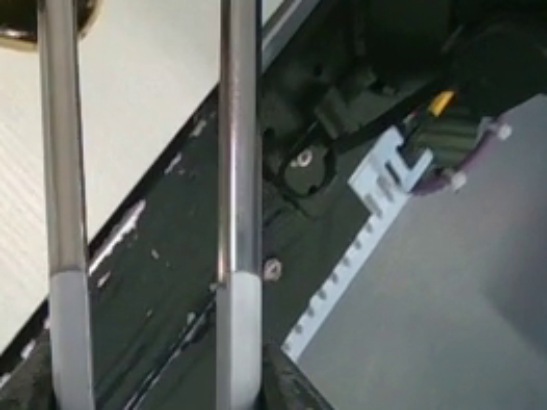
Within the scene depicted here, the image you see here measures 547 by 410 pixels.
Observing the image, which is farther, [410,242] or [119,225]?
[410,242]

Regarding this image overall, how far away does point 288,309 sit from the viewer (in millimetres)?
442

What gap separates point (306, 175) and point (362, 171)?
4.6 cm

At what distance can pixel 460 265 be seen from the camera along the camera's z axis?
1.740 ft

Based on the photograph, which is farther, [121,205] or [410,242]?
[410,242]

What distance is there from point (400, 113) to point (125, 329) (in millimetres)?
175

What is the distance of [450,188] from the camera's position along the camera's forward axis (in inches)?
20.26

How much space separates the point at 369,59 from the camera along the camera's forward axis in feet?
1.407

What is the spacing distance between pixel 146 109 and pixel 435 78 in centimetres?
13.2

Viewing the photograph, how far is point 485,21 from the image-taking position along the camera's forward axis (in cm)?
35.4

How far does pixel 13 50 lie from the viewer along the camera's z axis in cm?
33.1

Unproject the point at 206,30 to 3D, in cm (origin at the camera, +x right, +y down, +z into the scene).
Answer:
(-3.0, -7.5, 39.1)

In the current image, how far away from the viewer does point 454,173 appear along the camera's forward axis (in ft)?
1.666

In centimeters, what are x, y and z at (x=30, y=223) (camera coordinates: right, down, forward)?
(-9.7, 0.7, 34.8)

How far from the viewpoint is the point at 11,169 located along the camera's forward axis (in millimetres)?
340

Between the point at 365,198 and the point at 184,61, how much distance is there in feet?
0.430

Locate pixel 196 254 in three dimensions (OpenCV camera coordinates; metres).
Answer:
(-0.036, 0.023, 0.403)

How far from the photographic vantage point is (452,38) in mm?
382

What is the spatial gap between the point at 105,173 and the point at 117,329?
6.8cm

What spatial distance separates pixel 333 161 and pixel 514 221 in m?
0.169
